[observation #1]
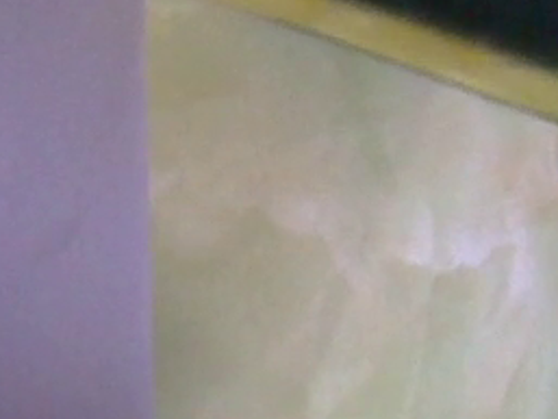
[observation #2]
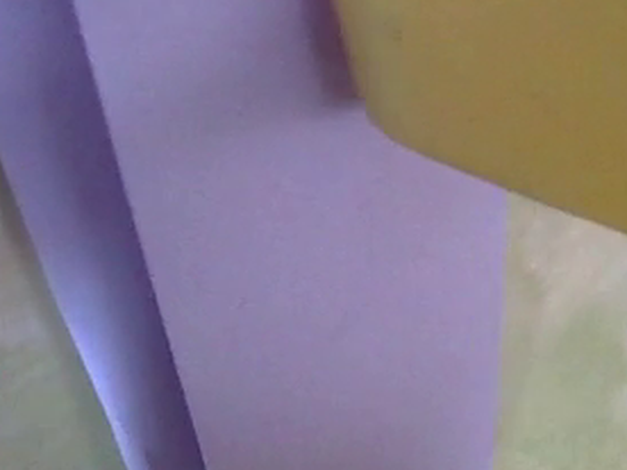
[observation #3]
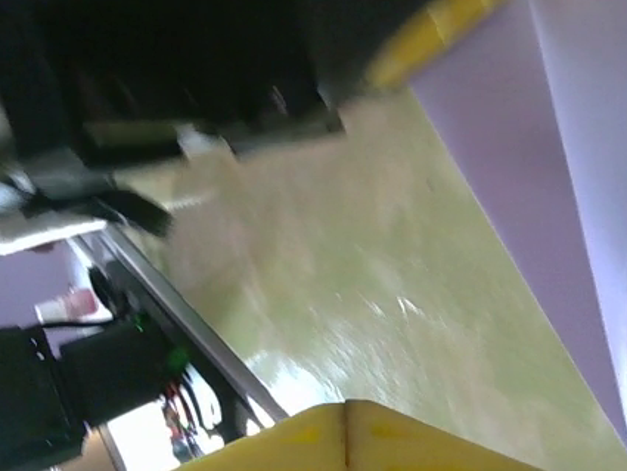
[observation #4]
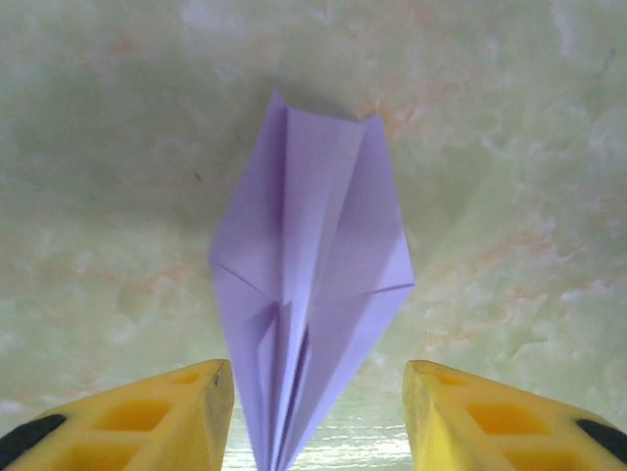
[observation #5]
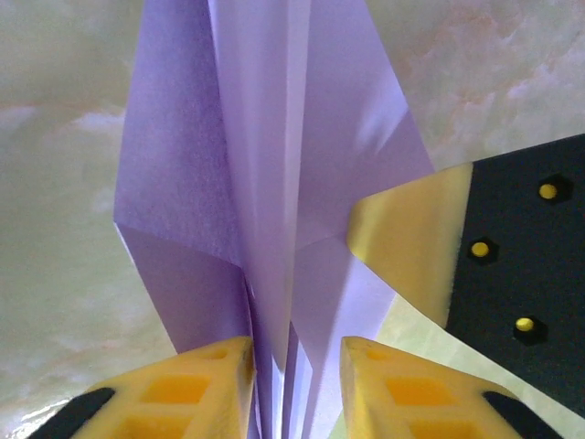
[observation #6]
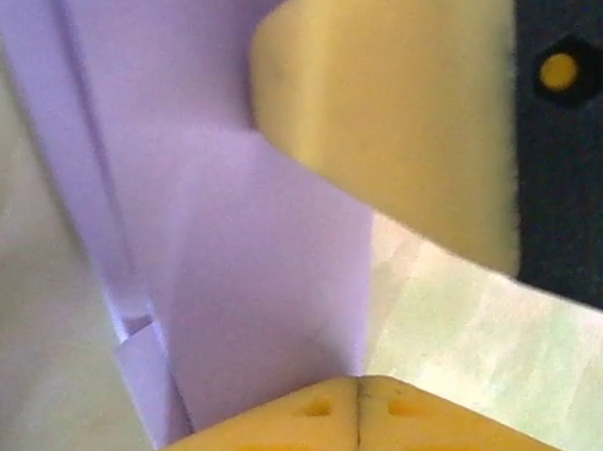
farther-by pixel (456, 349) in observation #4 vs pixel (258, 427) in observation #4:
4.3cm
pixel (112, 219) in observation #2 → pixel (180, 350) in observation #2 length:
1.1cm
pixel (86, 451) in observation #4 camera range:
6.0cm
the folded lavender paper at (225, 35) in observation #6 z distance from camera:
7.8cm
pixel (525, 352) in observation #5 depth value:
7.2cm
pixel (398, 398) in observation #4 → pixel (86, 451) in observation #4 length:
18.9cm
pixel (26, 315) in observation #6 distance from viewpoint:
6.9cm
